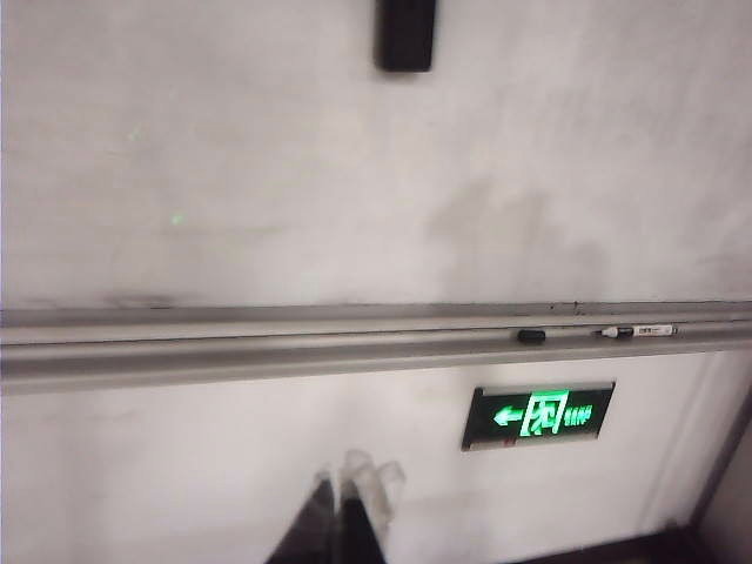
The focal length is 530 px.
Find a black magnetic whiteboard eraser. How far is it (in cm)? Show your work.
Pixel: (405, 33)
Edges: (375, 36), (434, 36)
Span in the image = 434 - 375 = 59 px
True span ≈ 5.4 cm
Distance = focal length × true span / span in the image = 530 × 5.4 / 59 = 48.5 cm
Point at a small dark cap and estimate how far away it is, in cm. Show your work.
Pixel: (531, 336)
Edges: (516, 337), (545, 337)
Span in the image = 545 - 516 = 29 px
True span ≈ 3.7 cm
Distance = focal length × true span / span in the image = 530 × 3.7 / 29 = 67.6 cm
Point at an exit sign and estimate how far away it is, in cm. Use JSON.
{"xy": [537, 414], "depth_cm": 124.6}
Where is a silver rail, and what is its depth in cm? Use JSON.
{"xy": [236, 346], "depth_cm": 56.9}
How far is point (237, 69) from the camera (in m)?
0.469
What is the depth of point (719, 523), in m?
1.561
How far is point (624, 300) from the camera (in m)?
0.750
